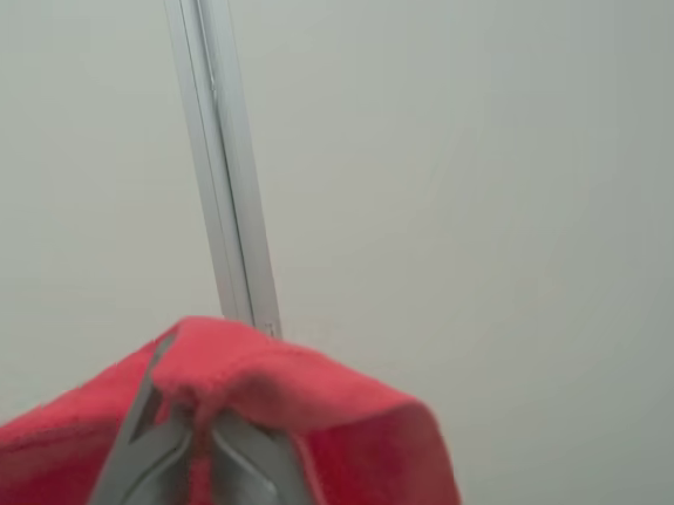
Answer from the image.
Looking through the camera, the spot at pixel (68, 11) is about 65.7 centimetres away.
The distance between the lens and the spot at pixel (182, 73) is 65.9 centimetres.
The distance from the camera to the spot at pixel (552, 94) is 65.1 centimetres.
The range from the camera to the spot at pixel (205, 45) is 66.3 centimetres.
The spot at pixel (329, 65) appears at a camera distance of 65.9 centimetres.
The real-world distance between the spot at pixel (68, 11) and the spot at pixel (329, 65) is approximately 31.8 centimetres.
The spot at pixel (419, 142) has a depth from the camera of 65.9 centimetres.
